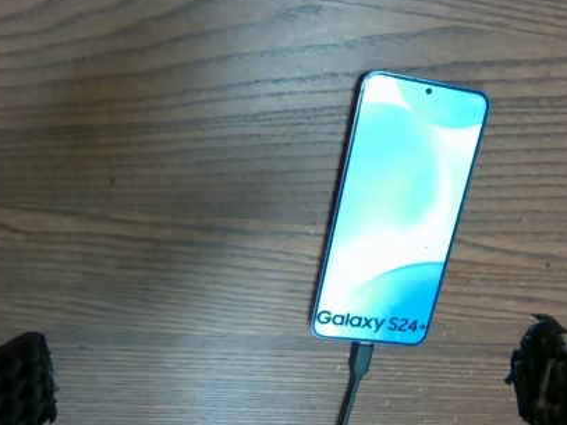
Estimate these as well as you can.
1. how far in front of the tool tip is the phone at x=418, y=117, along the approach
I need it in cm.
17.0 centimetres.
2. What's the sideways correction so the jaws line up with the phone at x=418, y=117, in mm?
80 millimetres right.
